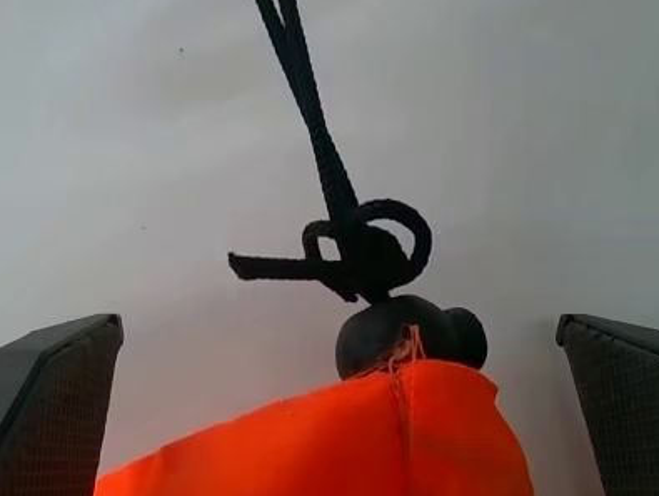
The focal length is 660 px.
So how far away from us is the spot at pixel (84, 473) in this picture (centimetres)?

about 8.3 cm

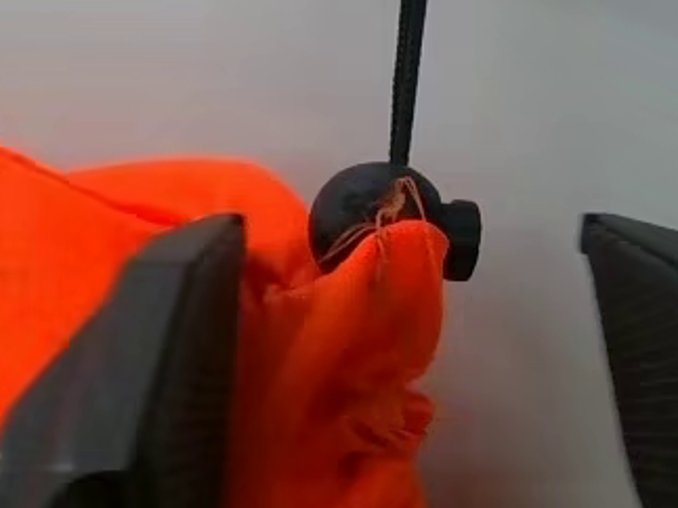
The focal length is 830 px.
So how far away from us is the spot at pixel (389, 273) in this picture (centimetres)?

about 9.0 cm

